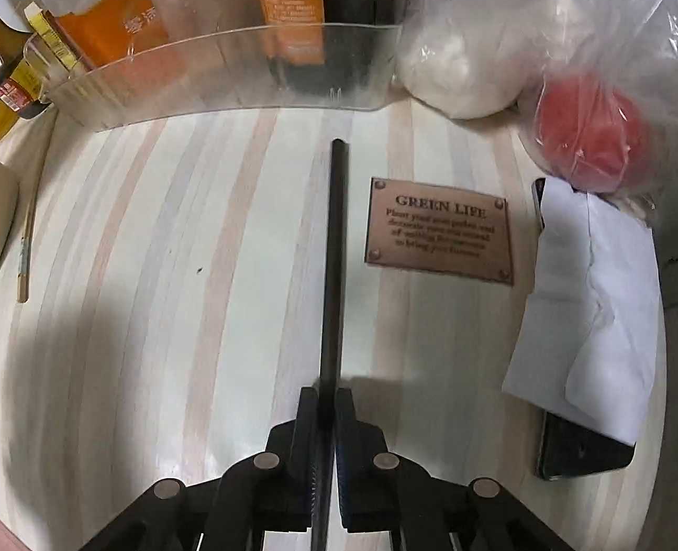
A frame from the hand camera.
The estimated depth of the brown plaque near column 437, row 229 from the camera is 15.7 cm.
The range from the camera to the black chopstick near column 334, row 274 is 14.6 cm.
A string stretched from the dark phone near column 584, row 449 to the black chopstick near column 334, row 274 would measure 15.4 cm.
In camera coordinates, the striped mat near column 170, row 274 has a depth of 14.9 cm.
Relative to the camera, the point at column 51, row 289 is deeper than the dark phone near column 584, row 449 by 4.0 cm.
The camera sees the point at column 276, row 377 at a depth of 13.4 cm.
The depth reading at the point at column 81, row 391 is 12.8 cm.
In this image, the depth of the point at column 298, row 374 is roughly 13.4 cm.
